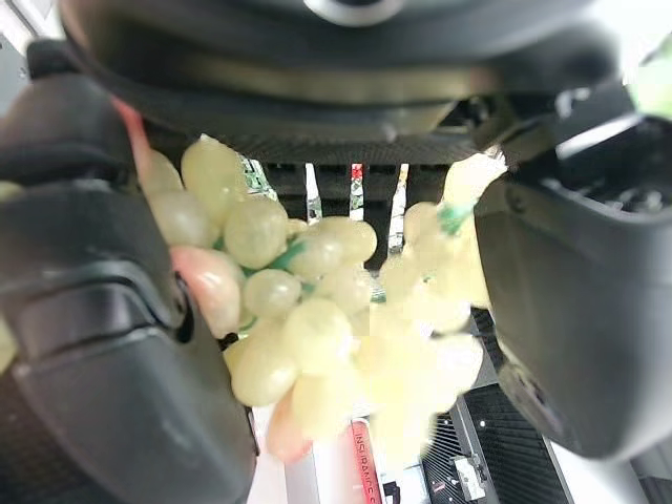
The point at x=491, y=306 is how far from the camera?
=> The z-distance from the camera to the point at x=491, y=306 is 90 millimeters.
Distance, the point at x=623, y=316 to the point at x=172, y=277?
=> The point at x=623, y=316 and the point at x=172, y=277 sit about 94 millimeters from each other.
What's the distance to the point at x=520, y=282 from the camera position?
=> From the lens, the point at x=520, y=282 is about 74 millimeters away.
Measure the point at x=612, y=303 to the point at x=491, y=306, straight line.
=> The Euclidean distance from the point at x=612, y=303 to the point at x=491, y=306 measures 31 millimeters.
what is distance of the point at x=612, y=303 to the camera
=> The point at x=612, y=303 sits 60 millimeters from the camera.
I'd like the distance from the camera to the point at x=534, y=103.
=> By my estimate, the point at x=534, y=103 is 54 millimeters from the camera.
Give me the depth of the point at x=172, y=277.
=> The distance from the camera to the point at x=172, y=277 comes out to 74 millimeters.
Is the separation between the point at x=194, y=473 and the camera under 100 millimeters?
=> Yep.
